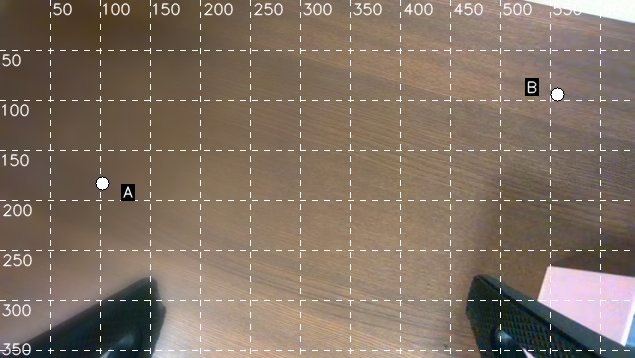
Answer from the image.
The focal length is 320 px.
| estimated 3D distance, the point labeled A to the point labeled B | 55.5 cm |
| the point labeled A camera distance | 39.0 cm |
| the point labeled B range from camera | 37.6 cm |
